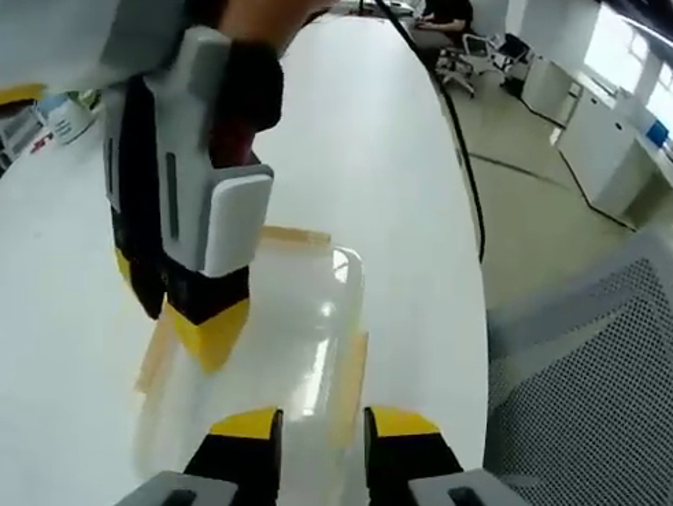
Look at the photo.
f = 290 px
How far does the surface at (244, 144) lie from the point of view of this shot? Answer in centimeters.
approx. 7.5 cm
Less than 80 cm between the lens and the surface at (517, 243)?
no
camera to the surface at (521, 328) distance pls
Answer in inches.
approx. 8.1 in
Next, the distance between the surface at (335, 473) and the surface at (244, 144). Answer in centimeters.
approx. 20.2 cm
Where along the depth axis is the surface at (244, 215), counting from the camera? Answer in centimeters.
approx. 7.9 cm
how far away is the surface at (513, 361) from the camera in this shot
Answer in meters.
approx. 0.211 m
